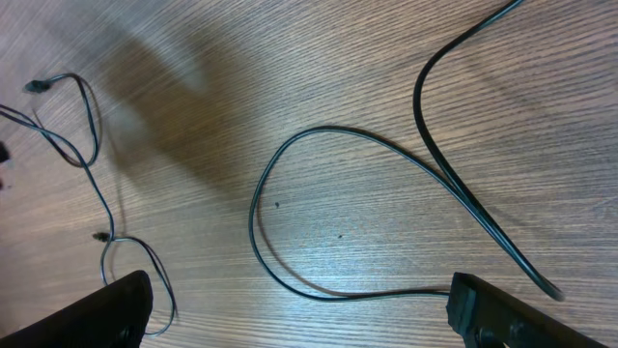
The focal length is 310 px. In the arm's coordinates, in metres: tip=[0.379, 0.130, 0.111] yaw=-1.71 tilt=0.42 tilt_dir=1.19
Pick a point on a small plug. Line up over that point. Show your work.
Small plug: pixel (37, 86)
Where the gripper would land: (383, 171)
Gap right in the image ≈ -0.370 m
Gap up in the image ≈ 0.043 m
Image right, in the arm's axes = (cos(yaw), sin(yaw)) = (cos(-1.71), sin(-1.71)) = (-0.139, -0.990)
Image up, in the arm's axes = (-sin(yaw), cos(yaw)) = (0.990, -0.139)
Move = gap right * image right + gap up * image up = -0.370 * (-0.139, -0.990) + 0.043 * (0.990, -0.139) = (0.094, 0.360) m
Target = tip + move = (0.379, 0.130) + (0.094, 0.360) = (0.473, 0.490) m
Length of the move = sqrt(0.094^2 + 0.360^2) = 0.372 m
Lined up before the move (within 0.02 m)? 0.372 >= 0.02, so no
